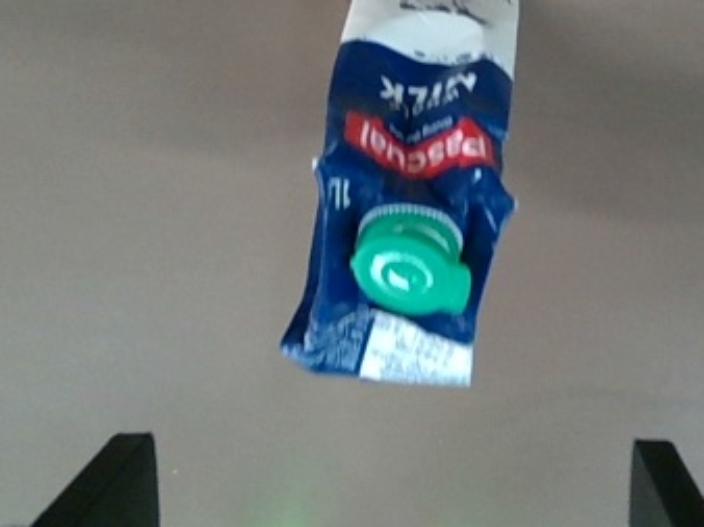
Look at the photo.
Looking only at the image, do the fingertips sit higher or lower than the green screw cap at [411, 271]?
In the image, the fingertips appear lower than the green screw cap at [411, 271].
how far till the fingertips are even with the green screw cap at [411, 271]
7.1 cm or so.
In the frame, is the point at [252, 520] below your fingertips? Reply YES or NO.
YES.
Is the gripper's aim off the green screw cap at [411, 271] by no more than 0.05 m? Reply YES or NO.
YES
